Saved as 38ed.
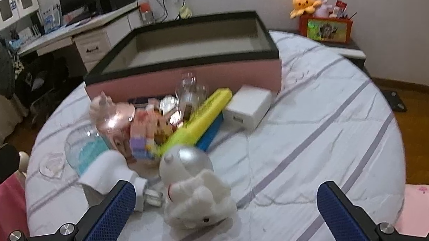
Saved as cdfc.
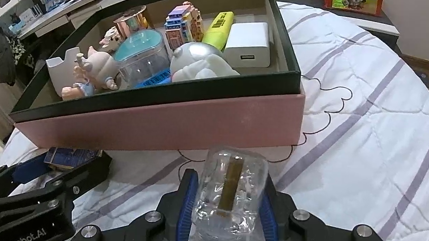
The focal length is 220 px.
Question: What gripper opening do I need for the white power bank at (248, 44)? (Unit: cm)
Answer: ~3.8 centimeters

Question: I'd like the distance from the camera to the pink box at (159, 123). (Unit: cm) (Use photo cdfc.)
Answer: ~12.9 centimeters

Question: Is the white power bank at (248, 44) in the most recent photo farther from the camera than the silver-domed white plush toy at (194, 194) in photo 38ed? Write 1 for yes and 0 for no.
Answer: 1

